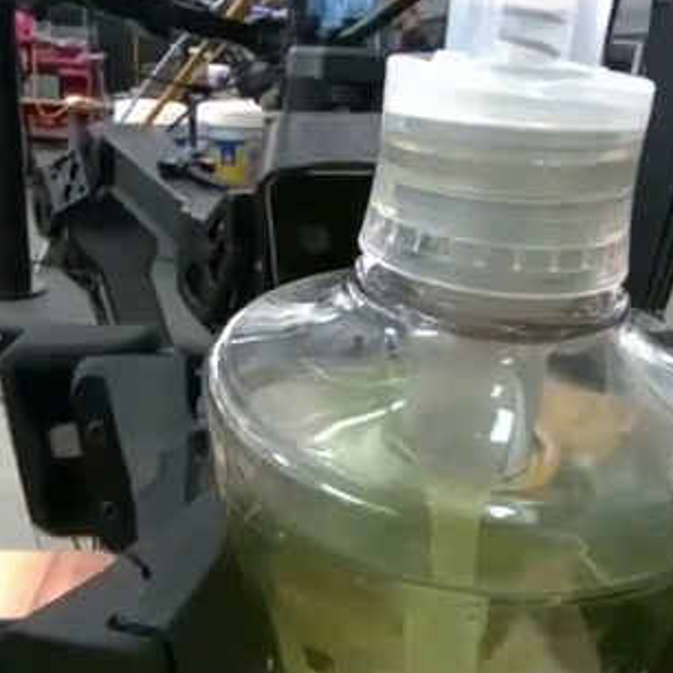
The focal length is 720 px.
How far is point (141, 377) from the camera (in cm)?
17.7
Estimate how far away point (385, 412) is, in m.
0.072
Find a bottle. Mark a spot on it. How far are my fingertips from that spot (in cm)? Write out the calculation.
Where the fingertips would meet: pixel (457, 500), depth ≈ 11.0 cm
Bottle: pixel (484, 447), depth ≈ 7.0 cm
Ahead = object depth - fingertip depth = 7.0 - 11.0 = -4.0 cm
Right of the fingertips ≈ -0.1 cm
Down from the fingertips ≈ -1.2 cm
Straight-line distance = √(ahead² + right² + down²) = √((-4.0)² + (-0.1)² + (-1.2)²) = 4.2 cm
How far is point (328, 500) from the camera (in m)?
0.068
